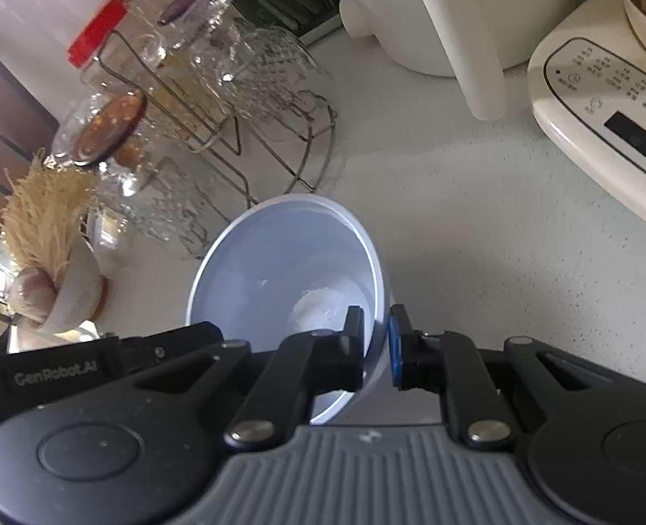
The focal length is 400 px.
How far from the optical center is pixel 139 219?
0.252 m

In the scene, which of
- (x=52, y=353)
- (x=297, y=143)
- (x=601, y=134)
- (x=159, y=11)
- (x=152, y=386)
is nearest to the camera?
(x=152, y=386)

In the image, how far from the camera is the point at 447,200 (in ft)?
0.729

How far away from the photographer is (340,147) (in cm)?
28.0

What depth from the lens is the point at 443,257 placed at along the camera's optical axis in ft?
0.695

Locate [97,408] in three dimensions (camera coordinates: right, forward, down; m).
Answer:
(-0.040, 0.060, 0.027)

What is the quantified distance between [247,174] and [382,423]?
216mm

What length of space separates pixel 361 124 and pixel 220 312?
6.66 inches

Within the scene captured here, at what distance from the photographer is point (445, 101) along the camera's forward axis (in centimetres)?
24.7

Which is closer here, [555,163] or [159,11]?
[555,163]

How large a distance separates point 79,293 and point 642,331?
427mm

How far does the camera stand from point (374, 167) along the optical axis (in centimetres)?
25.8

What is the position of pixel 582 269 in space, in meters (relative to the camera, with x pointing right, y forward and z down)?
(0.127, 0.168, 0.006)

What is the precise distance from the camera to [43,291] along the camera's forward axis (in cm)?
31.0

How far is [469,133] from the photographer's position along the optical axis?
8.98 inches

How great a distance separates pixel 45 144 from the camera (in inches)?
16.07

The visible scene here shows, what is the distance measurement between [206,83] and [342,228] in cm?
14.0

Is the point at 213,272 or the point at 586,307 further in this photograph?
the point at 213,272

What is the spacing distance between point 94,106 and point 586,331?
337mm

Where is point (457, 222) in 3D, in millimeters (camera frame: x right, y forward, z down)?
(75, 214, -21)

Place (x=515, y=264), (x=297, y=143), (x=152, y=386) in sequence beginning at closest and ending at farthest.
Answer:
(x=152, y=386) → (x=515, y=264) → (x=297, y=143)

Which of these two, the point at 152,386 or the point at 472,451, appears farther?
the point at 152,386

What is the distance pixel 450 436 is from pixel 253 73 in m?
0.238
